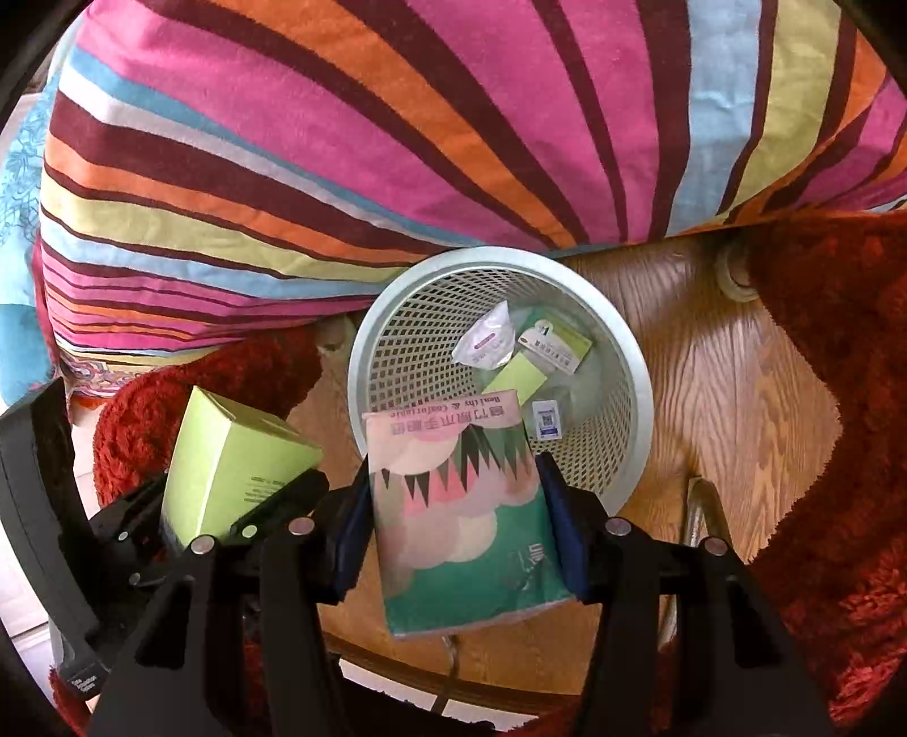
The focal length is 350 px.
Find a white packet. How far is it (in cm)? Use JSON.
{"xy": [486, 346], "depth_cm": 40.7}
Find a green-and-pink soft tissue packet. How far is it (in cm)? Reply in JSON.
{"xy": [467, 554], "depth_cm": 8.6}
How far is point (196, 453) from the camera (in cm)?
11.0
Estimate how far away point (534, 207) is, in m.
0.17
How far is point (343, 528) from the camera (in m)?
0.08
